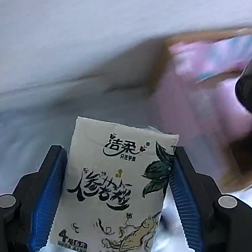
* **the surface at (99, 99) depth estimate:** 332 millimeters
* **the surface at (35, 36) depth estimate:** 202 millimeters
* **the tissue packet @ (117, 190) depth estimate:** 110 millimeters
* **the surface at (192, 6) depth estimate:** 219 millimeters
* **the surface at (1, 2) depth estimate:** 154 millimeters
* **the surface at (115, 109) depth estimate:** 344 millimeters
